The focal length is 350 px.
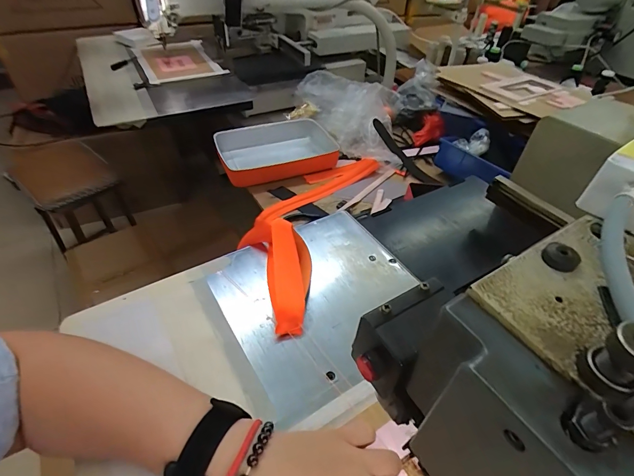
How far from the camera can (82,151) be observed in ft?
3.96

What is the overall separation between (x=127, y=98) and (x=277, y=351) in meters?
0.79

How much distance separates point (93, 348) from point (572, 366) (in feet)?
1.14

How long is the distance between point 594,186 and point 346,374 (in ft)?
0.91

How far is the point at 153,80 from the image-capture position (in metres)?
0.94

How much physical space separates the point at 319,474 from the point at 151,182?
1478 mm

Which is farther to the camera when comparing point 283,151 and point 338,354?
point 283,151

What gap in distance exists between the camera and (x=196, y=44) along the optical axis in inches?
43.90

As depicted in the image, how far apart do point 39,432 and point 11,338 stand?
8.3 cm

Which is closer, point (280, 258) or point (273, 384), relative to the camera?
point (273, 384)

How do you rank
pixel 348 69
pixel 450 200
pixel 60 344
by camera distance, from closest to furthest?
pixel 60 344
pixel 450 200
pixel 348 69

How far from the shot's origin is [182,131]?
133.1cm

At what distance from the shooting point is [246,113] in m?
1.05

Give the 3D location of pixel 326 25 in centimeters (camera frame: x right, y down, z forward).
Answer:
(3.3, -74.3, 121.5)

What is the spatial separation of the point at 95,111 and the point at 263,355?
0.76 meters

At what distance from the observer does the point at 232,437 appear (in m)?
0.24

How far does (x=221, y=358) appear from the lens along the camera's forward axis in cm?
37.9

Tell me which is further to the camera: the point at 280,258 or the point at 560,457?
the point at 280,258

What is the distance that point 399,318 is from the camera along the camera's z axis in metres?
0.22

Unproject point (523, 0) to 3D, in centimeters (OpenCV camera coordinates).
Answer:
(86.4, -99.4, 145.3)

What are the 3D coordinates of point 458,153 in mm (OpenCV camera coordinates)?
(308, -184, 756)

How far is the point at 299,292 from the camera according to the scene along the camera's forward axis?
1.327 feet

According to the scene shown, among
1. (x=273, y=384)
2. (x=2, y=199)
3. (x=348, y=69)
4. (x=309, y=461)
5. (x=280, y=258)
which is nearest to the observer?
(x=309, y=461)
